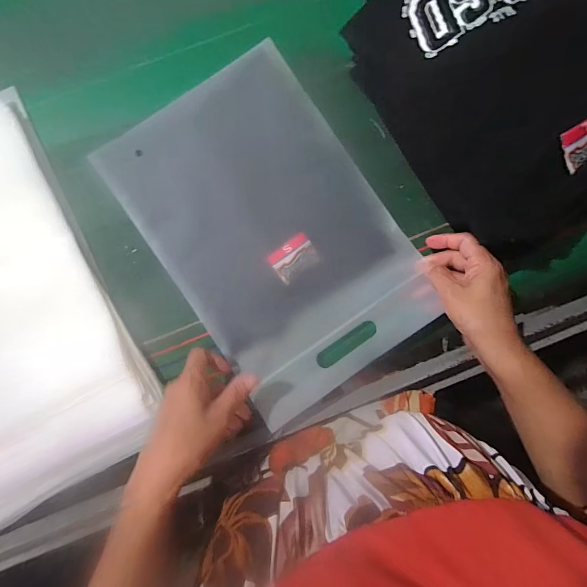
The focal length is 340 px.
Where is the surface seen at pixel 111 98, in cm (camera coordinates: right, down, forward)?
(-21.7, -23.2, 40.7)

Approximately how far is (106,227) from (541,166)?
491 millimetres

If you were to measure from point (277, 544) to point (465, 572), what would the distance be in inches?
5.22

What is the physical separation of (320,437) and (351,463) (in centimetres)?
8.1

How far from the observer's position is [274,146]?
372mm

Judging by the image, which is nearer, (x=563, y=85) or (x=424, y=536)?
(x=424, y=536)

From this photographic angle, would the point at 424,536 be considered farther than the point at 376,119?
No

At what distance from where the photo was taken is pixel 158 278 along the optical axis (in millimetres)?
400

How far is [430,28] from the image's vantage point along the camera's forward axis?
13.14 inches

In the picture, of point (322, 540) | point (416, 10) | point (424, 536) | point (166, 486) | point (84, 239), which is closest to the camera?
point (424, 536)

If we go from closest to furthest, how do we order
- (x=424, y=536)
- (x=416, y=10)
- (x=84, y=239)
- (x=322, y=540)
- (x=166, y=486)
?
(x=424, y=536) → (x=322, y=540) → (x=166, y=486) → (x=416, y=10) → (x=84, y=239)

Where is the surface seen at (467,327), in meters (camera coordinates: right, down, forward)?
(0.164, 0.032, 0.322)

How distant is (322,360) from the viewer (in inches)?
15.18

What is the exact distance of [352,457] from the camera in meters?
0.295

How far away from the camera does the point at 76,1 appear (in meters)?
0.398

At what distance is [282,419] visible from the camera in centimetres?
37.1

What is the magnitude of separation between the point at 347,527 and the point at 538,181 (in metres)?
0.402

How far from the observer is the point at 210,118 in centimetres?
37.9

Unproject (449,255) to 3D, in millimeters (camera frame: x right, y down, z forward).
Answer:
(167, -41, 367)

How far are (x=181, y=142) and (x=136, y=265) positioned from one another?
147mm

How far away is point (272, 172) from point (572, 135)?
0.284 metres

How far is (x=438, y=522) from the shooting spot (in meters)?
0.211
